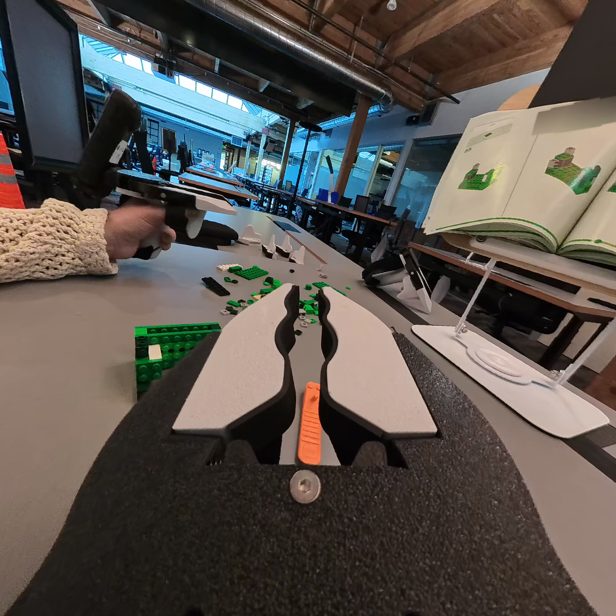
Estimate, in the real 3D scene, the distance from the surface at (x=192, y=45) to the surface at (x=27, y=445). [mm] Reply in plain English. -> 5826 mm or so.
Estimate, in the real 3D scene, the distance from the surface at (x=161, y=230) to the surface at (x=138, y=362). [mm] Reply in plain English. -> 235 mm or so.
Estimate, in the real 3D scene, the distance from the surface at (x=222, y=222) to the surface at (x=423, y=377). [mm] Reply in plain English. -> 1081 mm or so.
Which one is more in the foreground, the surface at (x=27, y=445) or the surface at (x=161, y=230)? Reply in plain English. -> Pretty sure it's the surface at (x=27, y=445).
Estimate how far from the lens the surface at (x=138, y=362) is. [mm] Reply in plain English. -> Estimated at 176 mm.
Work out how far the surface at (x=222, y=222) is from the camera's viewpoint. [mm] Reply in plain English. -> About 1025 mm.
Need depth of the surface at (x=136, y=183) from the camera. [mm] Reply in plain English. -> About 302 mm from the camera.
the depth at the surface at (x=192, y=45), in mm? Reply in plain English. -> It's 3954 mm away.
